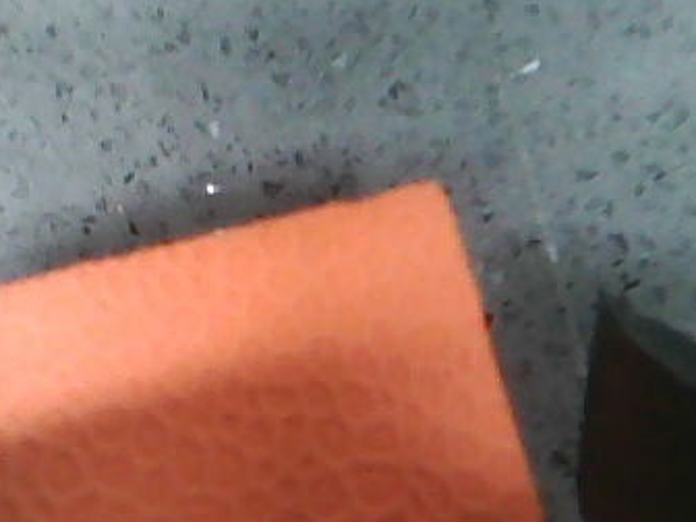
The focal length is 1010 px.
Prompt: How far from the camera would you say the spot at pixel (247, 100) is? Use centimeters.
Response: Around 16.7cm

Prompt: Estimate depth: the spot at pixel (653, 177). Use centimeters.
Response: Around 17.4cm

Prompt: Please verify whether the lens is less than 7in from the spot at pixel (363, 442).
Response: Yes

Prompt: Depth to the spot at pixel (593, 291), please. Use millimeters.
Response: Around 169mm

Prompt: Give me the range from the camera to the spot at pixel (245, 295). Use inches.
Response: Around 4.0in

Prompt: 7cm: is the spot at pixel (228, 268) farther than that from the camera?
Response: Yes

